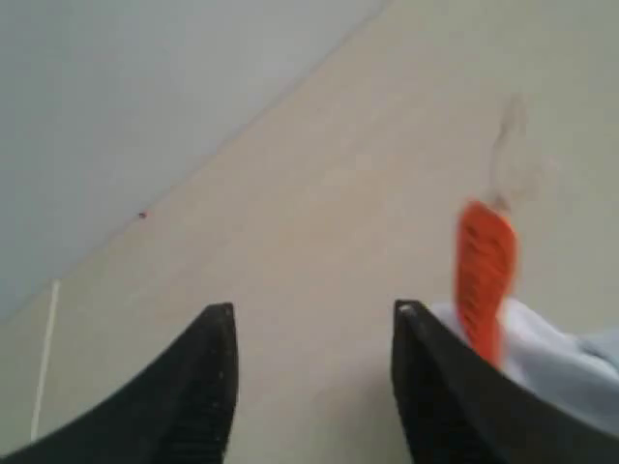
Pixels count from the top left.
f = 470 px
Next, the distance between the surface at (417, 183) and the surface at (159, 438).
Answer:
203 mm
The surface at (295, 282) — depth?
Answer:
273 mm
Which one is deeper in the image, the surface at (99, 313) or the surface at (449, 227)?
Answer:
The surface at (99, 313)
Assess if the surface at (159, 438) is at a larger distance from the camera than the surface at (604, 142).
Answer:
No
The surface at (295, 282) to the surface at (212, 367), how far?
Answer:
165 mm
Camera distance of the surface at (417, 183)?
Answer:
255 mm
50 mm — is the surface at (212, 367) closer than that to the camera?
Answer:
No
